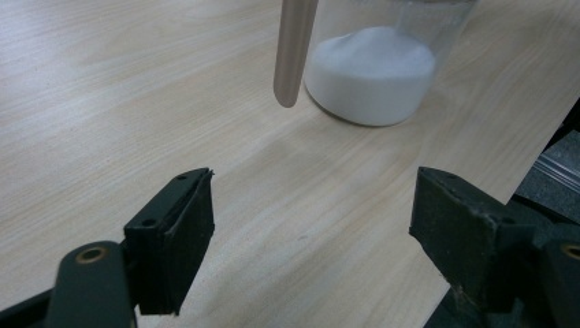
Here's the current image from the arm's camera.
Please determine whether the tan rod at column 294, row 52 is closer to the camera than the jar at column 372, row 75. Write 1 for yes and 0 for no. 1
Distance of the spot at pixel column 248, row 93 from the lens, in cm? 19.0 cm.
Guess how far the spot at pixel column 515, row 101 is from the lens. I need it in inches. 8.3 in from the camera.
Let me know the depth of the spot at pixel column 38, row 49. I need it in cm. About 19.7 cm.
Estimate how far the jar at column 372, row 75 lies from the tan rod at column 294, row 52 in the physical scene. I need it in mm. It comes to 47 mm.
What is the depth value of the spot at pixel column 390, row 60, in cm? About 14.6 cm.
